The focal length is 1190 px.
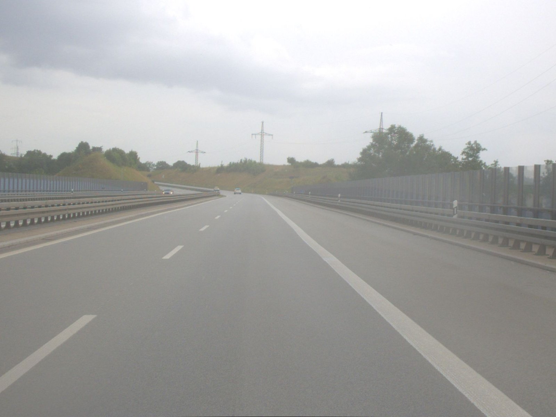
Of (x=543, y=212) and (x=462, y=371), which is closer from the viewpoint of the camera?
(x=462, y=371)

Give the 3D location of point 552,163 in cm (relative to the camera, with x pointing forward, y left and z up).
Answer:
(3267, -751, 122)

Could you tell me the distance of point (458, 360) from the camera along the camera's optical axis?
1079cm

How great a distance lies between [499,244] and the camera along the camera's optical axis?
1255 inches

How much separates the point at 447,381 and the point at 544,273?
13.2 metres

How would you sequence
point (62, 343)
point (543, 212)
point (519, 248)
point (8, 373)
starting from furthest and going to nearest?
point (543, 212)
point (519, 248)
point (62, 343)
point (8, 373)

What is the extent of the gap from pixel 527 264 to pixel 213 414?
17460mm

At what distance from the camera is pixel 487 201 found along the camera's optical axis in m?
42.0

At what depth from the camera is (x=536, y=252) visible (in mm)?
28005

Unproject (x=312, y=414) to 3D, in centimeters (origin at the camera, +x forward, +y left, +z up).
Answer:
(819, -24, -140)

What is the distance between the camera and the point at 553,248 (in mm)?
27181

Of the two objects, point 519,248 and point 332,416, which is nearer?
point 332,416

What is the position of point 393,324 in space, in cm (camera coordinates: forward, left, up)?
(1371, -132, -133)

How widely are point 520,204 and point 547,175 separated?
3632mm

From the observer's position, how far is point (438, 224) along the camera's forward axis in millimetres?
44462

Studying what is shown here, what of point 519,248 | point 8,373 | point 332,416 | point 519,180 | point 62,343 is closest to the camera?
point 332,416

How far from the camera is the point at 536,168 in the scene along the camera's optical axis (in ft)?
114

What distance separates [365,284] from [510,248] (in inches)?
456

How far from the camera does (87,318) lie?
45.8 feet

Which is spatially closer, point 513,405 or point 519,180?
point 513,405

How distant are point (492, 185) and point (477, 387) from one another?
3192cm

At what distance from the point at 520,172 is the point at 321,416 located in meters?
29.5

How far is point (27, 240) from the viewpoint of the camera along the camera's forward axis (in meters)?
31.5
